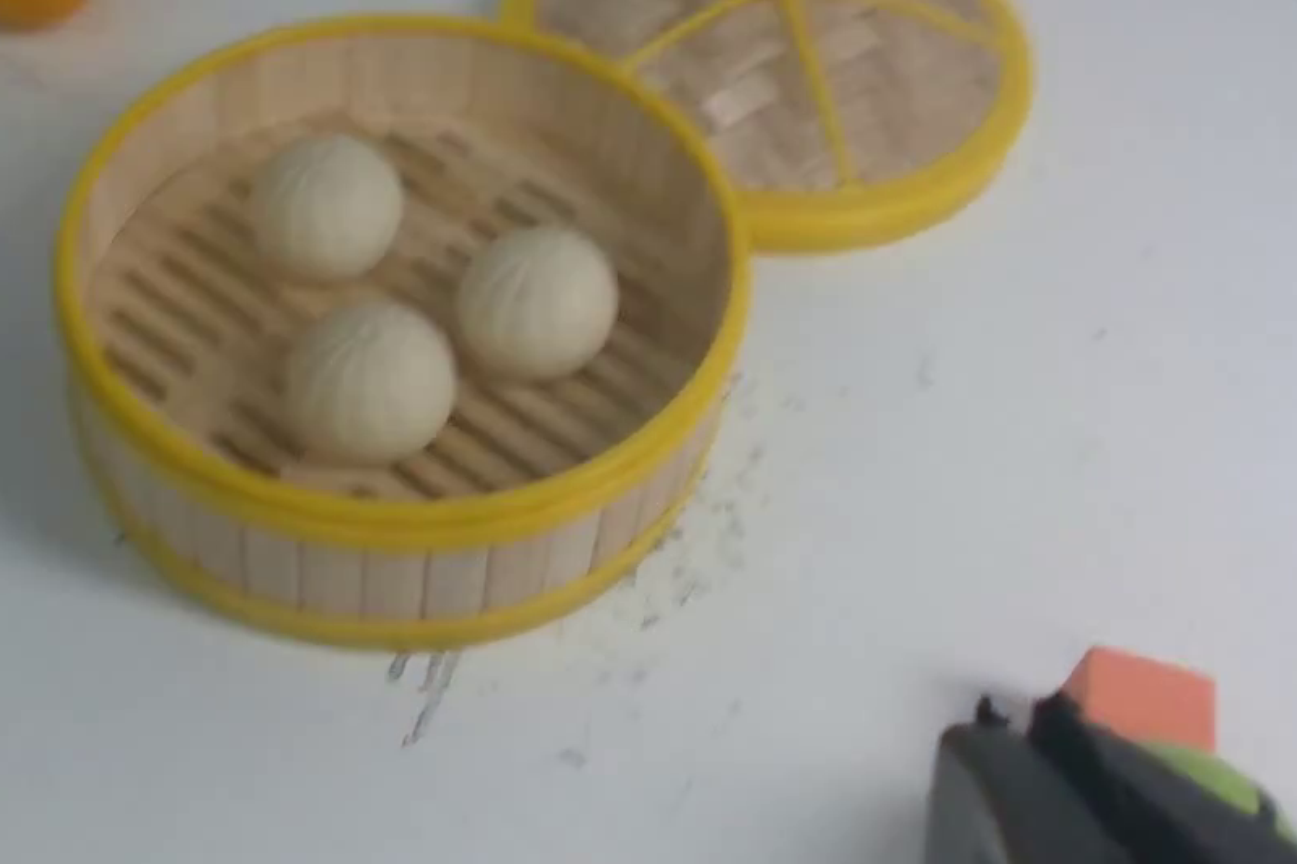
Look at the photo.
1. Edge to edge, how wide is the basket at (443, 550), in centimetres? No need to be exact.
Somewhere near 20 centimetres.
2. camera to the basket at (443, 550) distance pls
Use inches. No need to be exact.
Maybe 16 inches.
